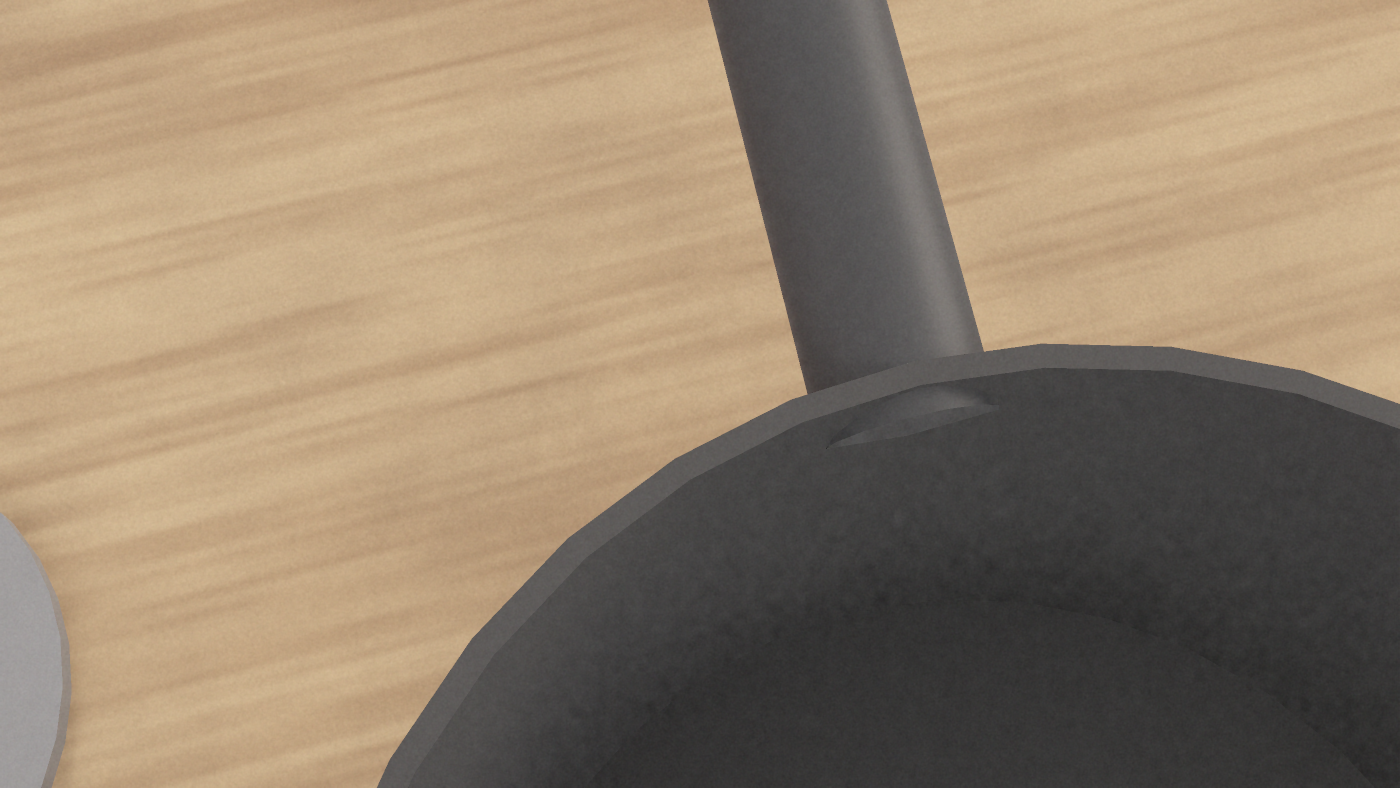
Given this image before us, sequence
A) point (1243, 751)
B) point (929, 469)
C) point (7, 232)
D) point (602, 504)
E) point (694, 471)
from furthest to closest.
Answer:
1. point (7, 232)
2. point (602, 504)
3. point (1243, 751)
4. point (929, 469)
5. point (694, 471)

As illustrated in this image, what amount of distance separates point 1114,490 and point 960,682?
57 millimetres

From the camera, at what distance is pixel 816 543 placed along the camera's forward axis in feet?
0.73

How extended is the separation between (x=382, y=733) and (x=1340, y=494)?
15.1 cm

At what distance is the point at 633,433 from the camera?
0.28m

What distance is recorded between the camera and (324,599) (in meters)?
0.27

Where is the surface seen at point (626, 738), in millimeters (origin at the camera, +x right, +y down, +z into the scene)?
(-12, 55, 256)

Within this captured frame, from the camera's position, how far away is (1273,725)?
258mm

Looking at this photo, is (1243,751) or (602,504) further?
(602,504)

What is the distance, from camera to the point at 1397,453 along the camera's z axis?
18.4cm

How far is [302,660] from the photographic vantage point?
0.27 meters

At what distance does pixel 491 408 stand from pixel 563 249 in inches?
1.32

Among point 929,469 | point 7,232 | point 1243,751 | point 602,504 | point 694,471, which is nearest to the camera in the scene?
point 694,471

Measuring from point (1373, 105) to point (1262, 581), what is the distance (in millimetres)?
123

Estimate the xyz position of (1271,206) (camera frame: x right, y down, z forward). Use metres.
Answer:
(0.106, -0.035, 0.298)

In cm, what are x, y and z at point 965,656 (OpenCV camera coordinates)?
(4.3, 4.3, 26.2)

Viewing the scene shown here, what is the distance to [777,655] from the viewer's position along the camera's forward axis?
0.860ft

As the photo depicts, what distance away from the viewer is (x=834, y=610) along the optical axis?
0.26m

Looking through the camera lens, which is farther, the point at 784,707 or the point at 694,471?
the point at 784,707

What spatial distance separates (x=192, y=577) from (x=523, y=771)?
0.09 m

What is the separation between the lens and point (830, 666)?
0.858 feet

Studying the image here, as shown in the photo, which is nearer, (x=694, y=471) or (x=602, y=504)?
(x=694, y=471)

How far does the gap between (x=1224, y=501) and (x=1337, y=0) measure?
0.15 meters
